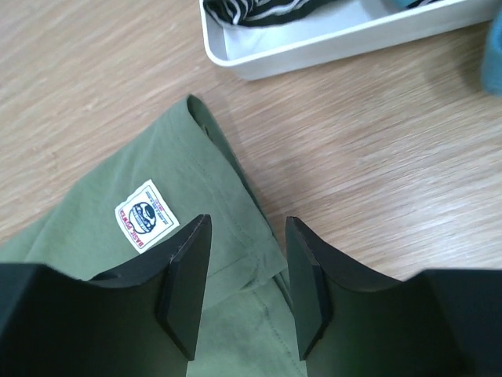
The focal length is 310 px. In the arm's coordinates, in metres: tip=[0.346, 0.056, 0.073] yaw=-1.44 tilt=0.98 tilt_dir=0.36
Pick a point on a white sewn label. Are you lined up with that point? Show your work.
White sewn label: pixel (145, 219)
Spot straight below the gripper: (277, 220)
Error right in the image ≈ -0.091 m
Error up in the image ≈ 0.000 m
Image right, in the arm's axes = (cos(yaw), sin(yaw)) = (cos(-1.44), sin(-1.44)) = (0.130, -0.991)
Image up, in the arm's axes = (-sin(yaw), cos(yaw)) = (0.991, 0.130)
Move = error right * image right + error up * image up = -0.091 * (0.130, -0.991) + 0.000 * (0.991, 0.130) = (-0.012, 0.090) m
Goal = tip + move = (0.346, 0.056) + (-0.012, 0.090) = (0.334, 0.146) m
Distance to move = sqrt((-0.012)^2 + 0.090^2) = 0.091 m
Lined up (within 0.02 m)? 0.091 >= 0.02, so no
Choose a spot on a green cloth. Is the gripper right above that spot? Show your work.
Green cloth: pixel (182, 152)
Spot straight below the gripper: (277, 220)
Error right in the image ≈ -0.061 m
Error up in the image ≈ 0.045 m
Image right, in the arm's axes = (cos(yaw), sin(yaw)) = (cos(-1.44), sin(-1.44)) = (0.130, -0.991)
Image up, in the arm's axes = (-sin(yaw), cos(yaw)) = (0.991, 0.130)
Move = error right * image right + error up * image up = -0.061 * (0.130, -0.991) + 0.045 * (0.991, 0.130) = (0.037, 0.066) m
Goal = tip + move = (0.346, 0.056) + (0.037, 0.066) = (0.383, 0.122) m
Distance to move = sqrt(0.037^2 + 0.066^2) = 0.076 m
Lined up (within 0.02 m)? 0.076 >= 0.02, so no
